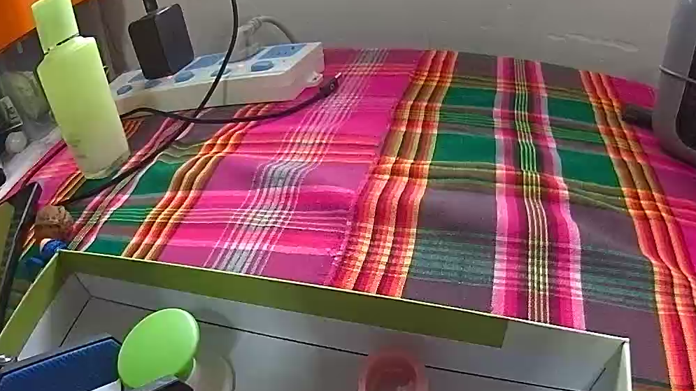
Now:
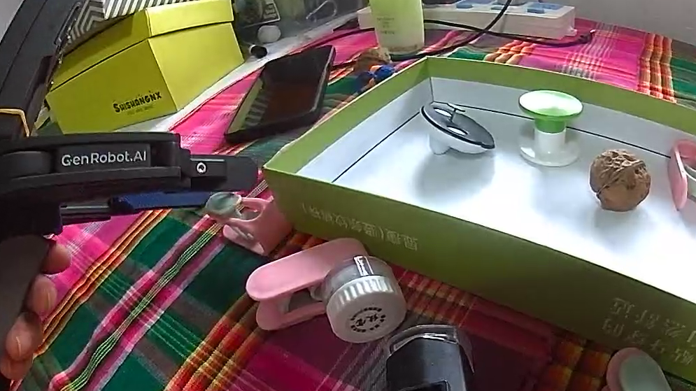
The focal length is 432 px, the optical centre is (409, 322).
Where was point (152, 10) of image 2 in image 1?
out of view
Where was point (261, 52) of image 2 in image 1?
[0, 179]
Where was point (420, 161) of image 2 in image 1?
out of view
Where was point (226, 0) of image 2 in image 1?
out of view
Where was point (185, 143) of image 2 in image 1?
out of view
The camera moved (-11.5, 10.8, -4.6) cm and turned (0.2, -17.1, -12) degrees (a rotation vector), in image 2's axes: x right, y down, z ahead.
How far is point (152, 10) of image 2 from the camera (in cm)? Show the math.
Same point in image 1: out of view, so can't triangulate
Depth by eye ≈ 29.3 cm
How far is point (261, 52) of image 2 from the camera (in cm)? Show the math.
Same point in image 1: (0, 179)
Lens distortion: too large to triangulate
Depth by eye ≈ 44.8 cm
